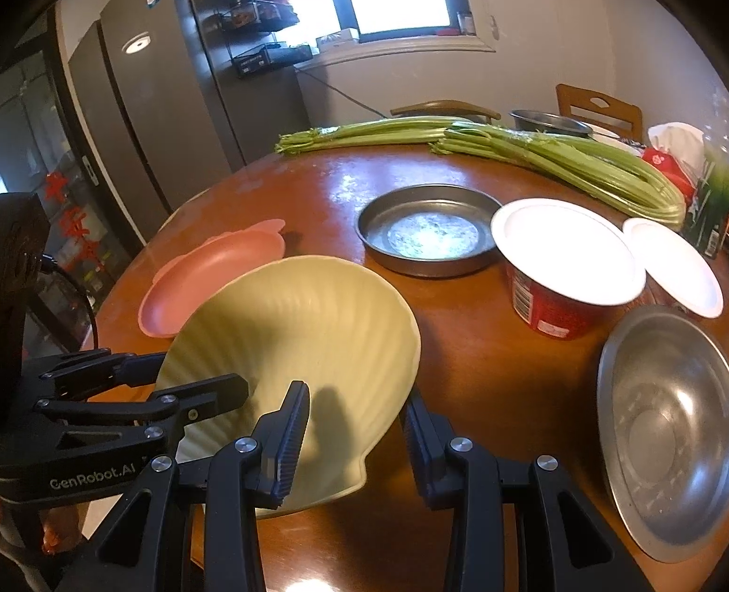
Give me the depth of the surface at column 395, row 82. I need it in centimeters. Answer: I'd estimate 107.1 centimeters.
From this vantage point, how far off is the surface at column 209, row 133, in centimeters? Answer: The camera is 75.3 centimeters from the surface at column 209, row 133.
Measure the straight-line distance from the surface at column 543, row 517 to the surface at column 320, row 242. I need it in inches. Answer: It comes to 10.9 inches.
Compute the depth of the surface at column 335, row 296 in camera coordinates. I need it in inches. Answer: Approximately 6.2 inches.
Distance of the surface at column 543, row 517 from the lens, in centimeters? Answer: Roughly 4.4 centimeters from the viewpoint.
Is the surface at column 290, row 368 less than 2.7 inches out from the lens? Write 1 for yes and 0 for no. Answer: 0
